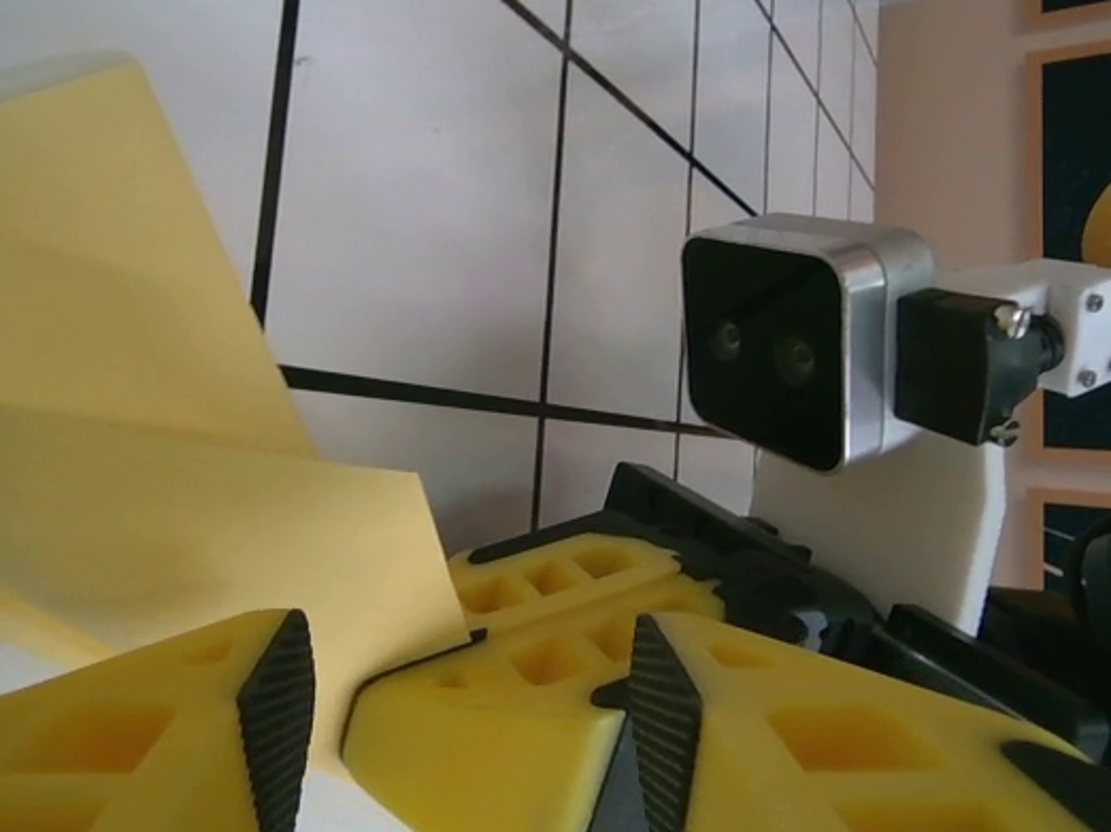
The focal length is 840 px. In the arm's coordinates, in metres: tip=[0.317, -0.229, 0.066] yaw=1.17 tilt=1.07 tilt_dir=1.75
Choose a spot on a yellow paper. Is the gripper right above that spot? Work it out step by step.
Yellow paper: pixel (18, 252)
Going straight down, the gripper lands at: (210, 592)
Gap right in the image ~ -0.021 m
Gap up in the image ~ 0.047 m
Image right, in the arm's axes = (cos(yaw), sin(yaw)) = (cos(1.17), sin(1.17)) = (0.390, 0.921)
Image up, in the arm's axes = (-sin(yaw), cos(yaw)) = (-0.921, 0.390)
Move = gap right * image right + gap up * image up = -0.021 * (0.390, 0.921) + 0.047 * (-0.921, 0.390) = (-0.051, -0.001) m
New position = tip + move = (0.317, -0.229) + (-0.051, -0.001) = (0.266, -0.230) m
Length of the move = sqrt((-0.051)**2 + (-0.001)**2) = 0.051 m
Lined up (within 0.02 m)? 0.051 >= 0.02, so no
